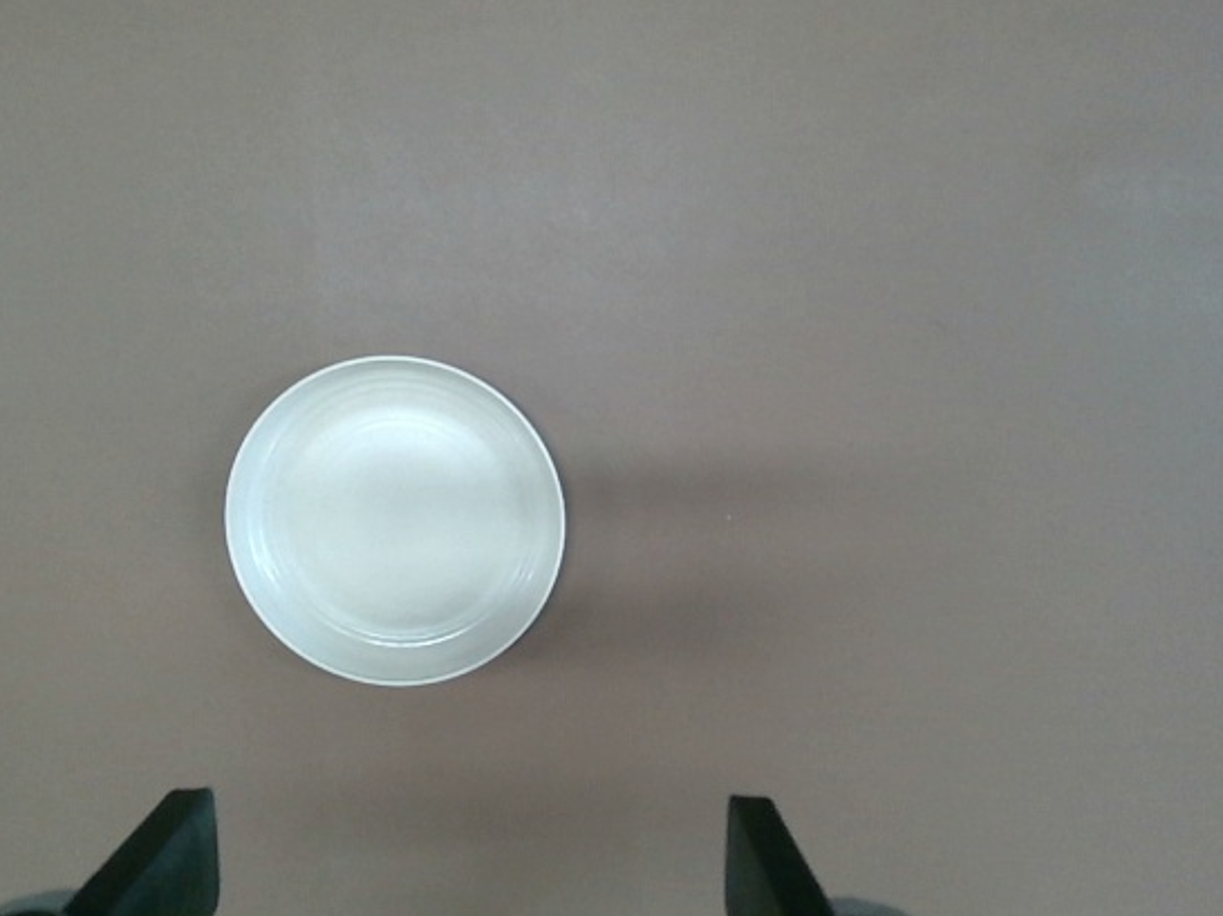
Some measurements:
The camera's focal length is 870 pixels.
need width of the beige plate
20.1 centimetres
